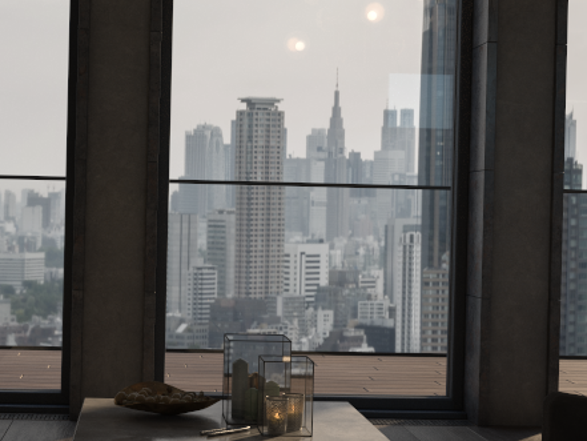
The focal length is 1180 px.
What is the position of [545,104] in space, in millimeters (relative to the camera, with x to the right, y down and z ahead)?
(1183, -547, 5668)

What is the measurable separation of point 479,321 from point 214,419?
221 centimetres

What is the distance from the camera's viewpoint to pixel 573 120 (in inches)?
235

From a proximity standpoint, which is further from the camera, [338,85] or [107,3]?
[338,85]

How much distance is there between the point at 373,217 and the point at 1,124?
1.87 m

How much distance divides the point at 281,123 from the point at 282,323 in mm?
980

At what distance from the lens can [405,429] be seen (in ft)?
17.9

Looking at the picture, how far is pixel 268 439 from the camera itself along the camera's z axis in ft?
11.2

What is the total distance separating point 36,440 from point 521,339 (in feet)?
7.61

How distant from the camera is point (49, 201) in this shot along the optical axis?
563 cm

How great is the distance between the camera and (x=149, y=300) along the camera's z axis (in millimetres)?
5404

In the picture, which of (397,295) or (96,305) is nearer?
(96,305)

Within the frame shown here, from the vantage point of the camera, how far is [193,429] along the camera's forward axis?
3.52 metres

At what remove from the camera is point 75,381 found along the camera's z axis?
5360 millimetres

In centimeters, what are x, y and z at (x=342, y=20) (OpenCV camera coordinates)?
(24, -98, 581)

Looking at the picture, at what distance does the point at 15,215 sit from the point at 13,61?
0.74m

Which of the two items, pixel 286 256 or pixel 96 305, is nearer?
pixel 96 305

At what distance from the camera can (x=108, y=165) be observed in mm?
5403

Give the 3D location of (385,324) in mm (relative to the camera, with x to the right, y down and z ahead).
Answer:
(449, 512, 5851)

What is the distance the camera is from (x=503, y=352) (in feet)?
18.5

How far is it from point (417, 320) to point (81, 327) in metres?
1.66
